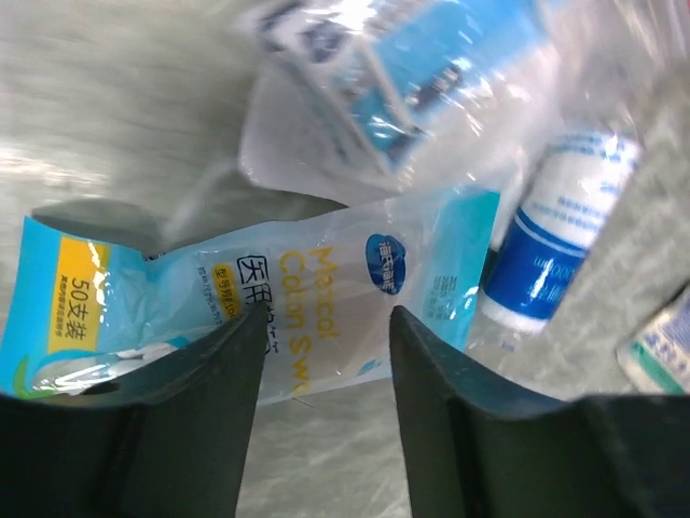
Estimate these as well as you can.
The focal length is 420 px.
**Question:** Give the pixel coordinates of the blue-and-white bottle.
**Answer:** (x=561, y=232)

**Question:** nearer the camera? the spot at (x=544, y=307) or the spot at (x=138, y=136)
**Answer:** the spot at (x=138, y=136)

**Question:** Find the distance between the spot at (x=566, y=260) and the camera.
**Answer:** approx. 0.158 m

